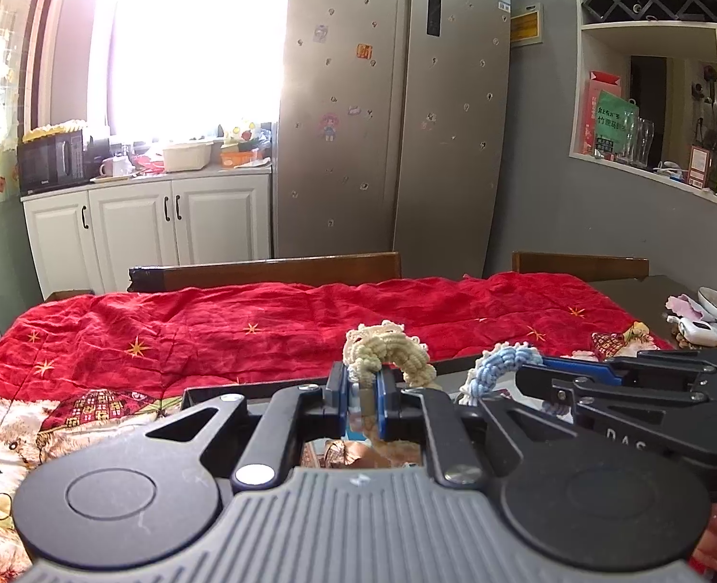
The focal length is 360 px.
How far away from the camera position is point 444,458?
6.5 centimetres

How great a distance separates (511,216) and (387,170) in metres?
0.591

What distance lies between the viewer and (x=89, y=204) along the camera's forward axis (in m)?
1.280

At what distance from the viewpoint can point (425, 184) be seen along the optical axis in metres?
1.305

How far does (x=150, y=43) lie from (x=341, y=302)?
2.042 m

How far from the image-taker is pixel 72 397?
244 millimetres

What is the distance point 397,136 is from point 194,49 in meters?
1.332

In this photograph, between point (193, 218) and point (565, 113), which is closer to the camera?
point (565, 113)

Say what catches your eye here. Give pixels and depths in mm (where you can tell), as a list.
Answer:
- black microwave [51, 161]
- red quilt [269, 331]: 376 mm
- tall steel fridge [394, 125]: 1179 mm
- bright window [188, 53]
- grey wall [547, 197]: 1204 mm

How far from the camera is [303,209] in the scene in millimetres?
1237

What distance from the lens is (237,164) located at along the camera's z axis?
154.6 centimetres

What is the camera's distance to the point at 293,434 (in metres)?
0.077

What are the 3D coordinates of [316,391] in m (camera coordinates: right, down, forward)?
(-0.013, 0.031, 0.107)

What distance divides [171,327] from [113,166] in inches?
59.56

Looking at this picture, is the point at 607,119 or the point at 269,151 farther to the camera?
the point at 269,151

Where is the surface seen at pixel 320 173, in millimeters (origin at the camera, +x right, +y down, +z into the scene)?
(-134, -413, 1195)

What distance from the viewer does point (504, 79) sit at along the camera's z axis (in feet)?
3.899

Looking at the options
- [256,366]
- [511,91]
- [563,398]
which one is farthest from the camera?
[511,91]
